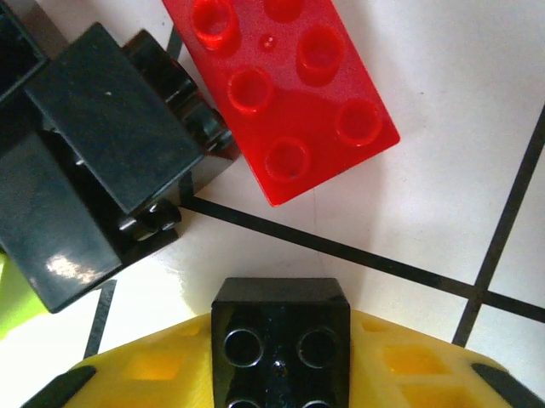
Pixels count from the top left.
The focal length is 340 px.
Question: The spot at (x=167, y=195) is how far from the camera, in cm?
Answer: Around 7.2cm

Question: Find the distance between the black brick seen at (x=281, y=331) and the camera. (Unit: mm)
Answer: Around 72mm

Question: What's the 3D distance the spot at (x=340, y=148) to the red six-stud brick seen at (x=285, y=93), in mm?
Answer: Around 16mm

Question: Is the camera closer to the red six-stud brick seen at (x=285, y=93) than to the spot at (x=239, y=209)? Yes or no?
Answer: Yes

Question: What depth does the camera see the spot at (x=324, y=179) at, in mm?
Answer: Around 70mm

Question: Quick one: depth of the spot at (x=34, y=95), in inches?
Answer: Around 2.4in

